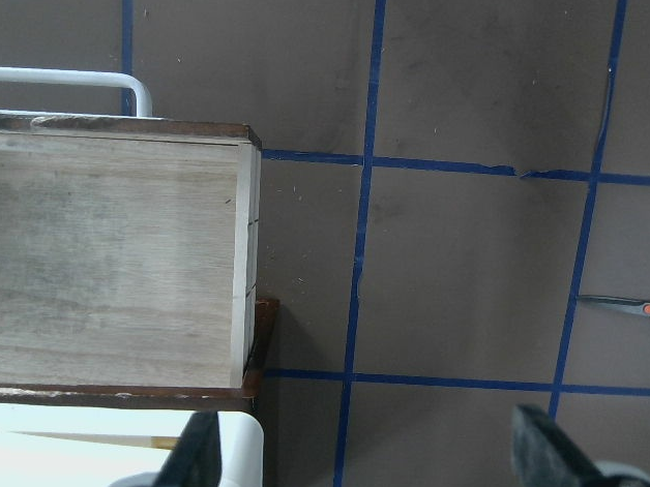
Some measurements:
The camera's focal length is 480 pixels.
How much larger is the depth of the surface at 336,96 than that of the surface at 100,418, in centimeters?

around 18.4 centimeters

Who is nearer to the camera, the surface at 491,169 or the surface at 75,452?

the surface at 75,452

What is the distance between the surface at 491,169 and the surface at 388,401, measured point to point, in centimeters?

around 27.7 centimeters

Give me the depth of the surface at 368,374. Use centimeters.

around 53.4 centimeters

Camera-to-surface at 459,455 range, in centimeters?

around 55.4 centimeters

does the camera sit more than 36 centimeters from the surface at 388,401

yes

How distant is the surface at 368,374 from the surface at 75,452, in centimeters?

around 32.7 centimeters

